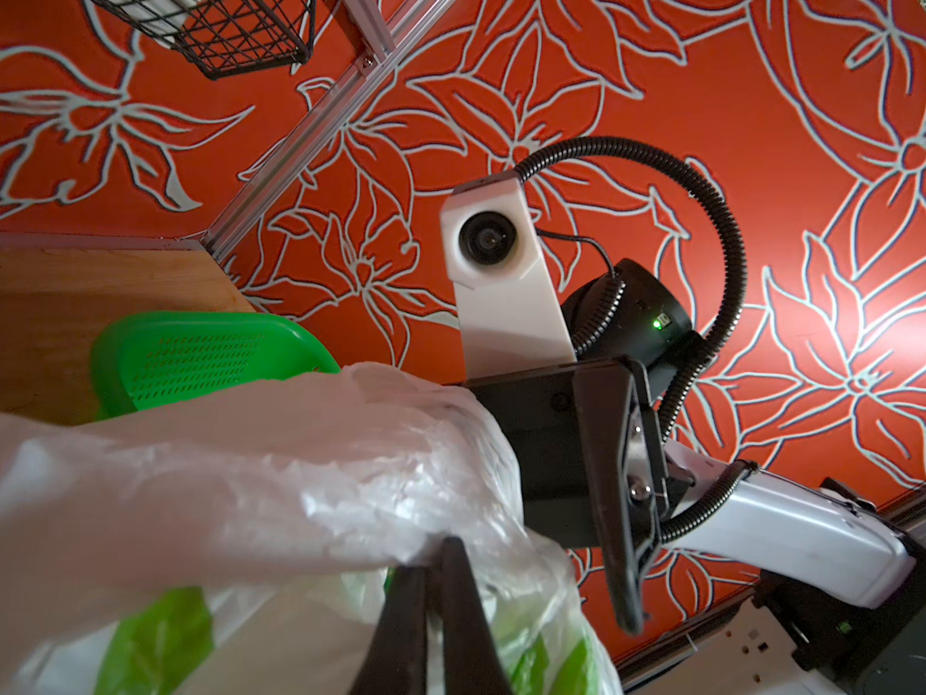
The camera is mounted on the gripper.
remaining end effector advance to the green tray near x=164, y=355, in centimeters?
23.0 cm
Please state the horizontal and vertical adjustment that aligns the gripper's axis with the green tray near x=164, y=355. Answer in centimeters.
left: 23.7 cm, down: 7.7 cm
